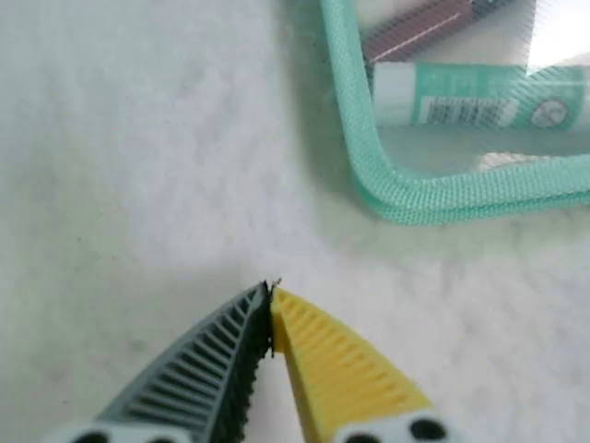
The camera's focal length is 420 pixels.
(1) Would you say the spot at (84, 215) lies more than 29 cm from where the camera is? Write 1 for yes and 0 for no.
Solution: 0
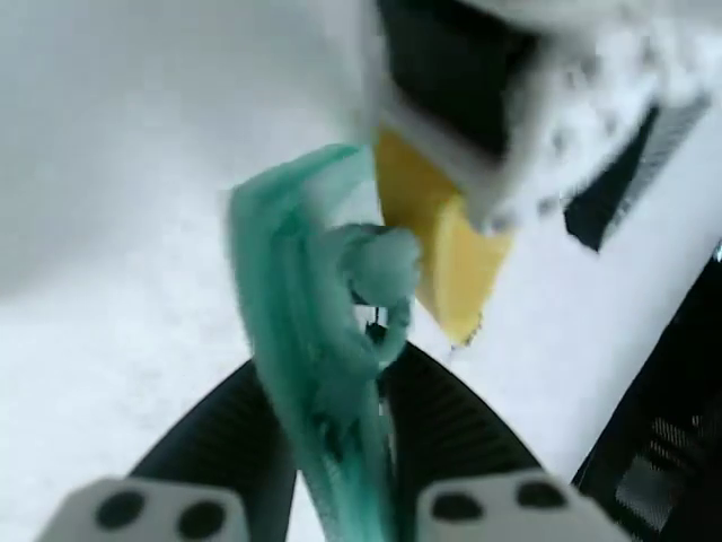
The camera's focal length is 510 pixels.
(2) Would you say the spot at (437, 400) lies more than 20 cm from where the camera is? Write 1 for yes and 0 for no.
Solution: 0
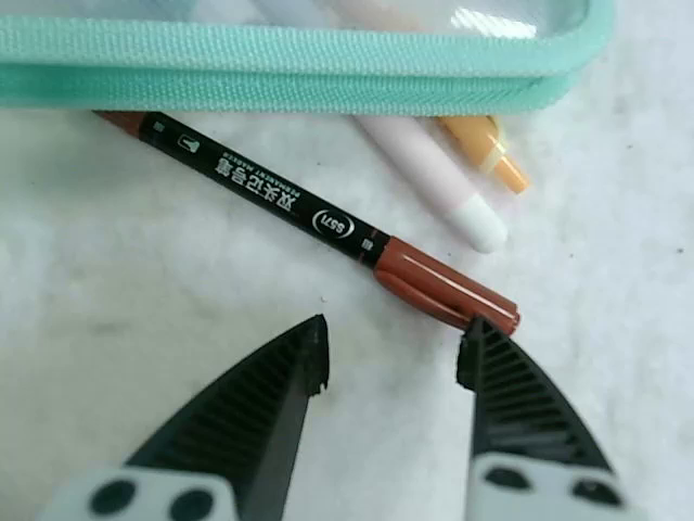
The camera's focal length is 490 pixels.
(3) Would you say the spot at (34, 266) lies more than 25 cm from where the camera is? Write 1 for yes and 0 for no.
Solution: 0
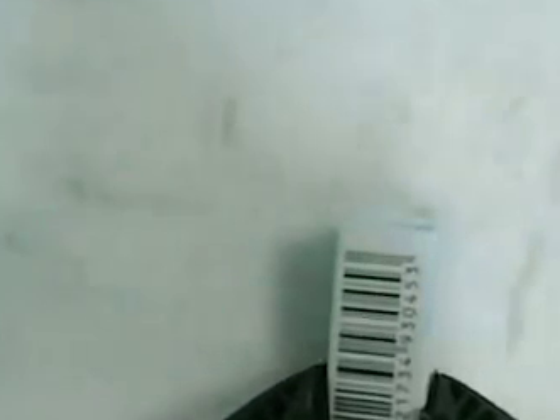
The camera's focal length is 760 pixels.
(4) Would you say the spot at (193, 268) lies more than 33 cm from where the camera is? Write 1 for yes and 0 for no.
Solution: 0
